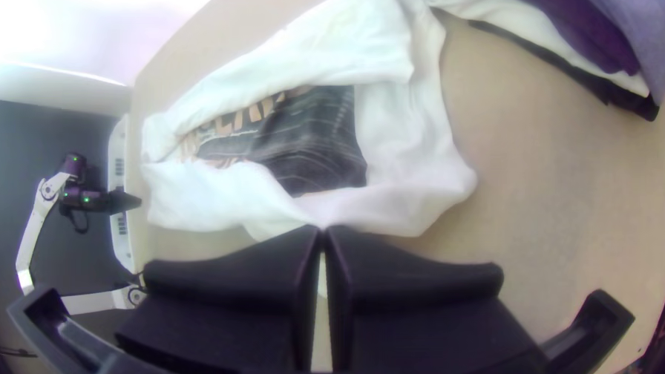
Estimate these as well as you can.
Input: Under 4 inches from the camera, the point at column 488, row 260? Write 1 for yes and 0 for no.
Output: 0
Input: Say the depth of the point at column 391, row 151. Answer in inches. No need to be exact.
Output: I'd say 9 inches.
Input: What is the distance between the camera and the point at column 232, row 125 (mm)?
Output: 345 millimetres, roughly.
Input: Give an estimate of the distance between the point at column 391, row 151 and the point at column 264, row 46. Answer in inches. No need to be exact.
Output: Close to 8 inches.
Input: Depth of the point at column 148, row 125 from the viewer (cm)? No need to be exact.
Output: Depth: 46 centimetres.
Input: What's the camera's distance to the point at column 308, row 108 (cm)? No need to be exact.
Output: It's 27 centimetres away.
